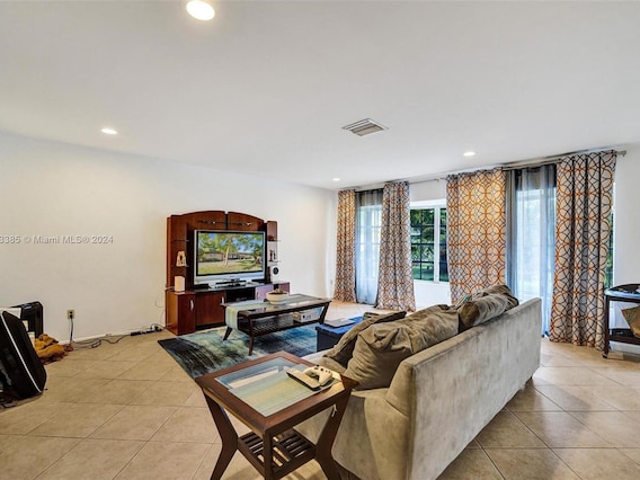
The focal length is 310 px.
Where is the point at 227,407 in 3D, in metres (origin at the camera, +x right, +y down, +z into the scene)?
(-0.38, 0.69, 1.30)

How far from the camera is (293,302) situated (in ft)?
12.6

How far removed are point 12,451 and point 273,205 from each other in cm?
435

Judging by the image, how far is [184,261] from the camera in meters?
4.38

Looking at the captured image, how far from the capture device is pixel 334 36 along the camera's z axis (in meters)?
1.70

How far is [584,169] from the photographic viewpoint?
11.7 ft

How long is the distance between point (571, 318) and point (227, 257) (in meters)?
4.71

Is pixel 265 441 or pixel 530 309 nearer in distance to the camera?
pixel 265 441

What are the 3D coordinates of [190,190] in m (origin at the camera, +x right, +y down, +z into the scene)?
(-1.92, -0.73, 4.70)

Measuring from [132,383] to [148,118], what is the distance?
7.74 ft

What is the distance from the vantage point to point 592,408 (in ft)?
7.47

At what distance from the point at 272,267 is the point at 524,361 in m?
3.93

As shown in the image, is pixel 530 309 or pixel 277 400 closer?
pixel 277 400

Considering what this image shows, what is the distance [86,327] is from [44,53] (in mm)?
3154

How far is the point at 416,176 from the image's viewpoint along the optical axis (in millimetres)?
5121

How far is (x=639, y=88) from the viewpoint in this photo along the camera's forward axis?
85.2 inches

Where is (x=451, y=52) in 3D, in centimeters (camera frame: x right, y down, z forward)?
(77, -110, 180)

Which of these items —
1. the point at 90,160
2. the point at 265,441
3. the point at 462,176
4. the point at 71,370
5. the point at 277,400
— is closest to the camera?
the point at 265,441

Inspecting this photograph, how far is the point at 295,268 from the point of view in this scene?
19.9 feet

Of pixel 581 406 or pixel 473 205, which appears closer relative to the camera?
pixel 581 406

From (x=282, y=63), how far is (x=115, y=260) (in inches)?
137

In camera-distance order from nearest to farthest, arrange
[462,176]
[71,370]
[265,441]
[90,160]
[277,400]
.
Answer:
[265,441], [277,400], [71,370], [90,160], [462,176]

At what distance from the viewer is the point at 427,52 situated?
1.81 metres
